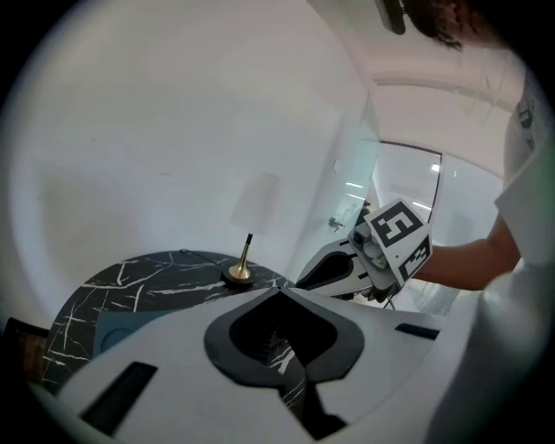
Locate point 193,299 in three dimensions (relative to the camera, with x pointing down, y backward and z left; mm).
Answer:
(220, -303, 238)

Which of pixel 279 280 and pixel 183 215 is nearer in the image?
pixel 183 215

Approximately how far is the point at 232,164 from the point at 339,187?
94.2 centimetres

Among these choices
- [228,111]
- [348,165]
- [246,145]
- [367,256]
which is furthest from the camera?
[348,165]

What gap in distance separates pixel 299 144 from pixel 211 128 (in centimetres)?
46.9

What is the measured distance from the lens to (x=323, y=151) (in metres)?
0.801

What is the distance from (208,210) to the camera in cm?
50.1

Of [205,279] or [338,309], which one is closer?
[338,309]

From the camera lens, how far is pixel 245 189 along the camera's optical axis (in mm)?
373

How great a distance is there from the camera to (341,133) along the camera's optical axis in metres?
0.843

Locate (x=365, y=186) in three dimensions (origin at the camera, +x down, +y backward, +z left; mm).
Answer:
(-442, -1385, -1065)

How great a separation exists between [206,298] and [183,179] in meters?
0.407

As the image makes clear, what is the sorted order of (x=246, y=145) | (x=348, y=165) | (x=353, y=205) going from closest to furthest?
(x=246, y=145) → (x=348, y=165) → (x=353, y=205)

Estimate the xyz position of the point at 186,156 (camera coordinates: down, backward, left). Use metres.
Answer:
(-0.231, -0.374, 0.320)

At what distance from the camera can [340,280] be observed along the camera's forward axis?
14.7 centimetres

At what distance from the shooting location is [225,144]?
17.38 inches

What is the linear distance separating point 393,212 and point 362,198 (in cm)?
162.3

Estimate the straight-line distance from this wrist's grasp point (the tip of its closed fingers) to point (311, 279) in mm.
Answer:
117

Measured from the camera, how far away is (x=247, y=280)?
0.444 metres

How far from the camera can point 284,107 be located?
1.686 feet

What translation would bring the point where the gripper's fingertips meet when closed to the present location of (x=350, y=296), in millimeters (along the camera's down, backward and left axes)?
(39, -29, -84)

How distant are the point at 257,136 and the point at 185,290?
64.0 centimetres

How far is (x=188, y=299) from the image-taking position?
294mm

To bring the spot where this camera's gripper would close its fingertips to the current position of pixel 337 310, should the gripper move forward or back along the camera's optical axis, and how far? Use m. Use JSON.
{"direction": "back", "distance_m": 0.044}

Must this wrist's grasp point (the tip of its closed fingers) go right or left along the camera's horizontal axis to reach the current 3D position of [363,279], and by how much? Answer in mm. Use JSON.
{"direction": "right", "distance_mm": 96}

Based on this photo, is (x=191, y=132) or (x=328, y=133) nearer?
(x=191, y=132)

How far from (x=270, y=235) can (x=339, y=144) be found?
873mm
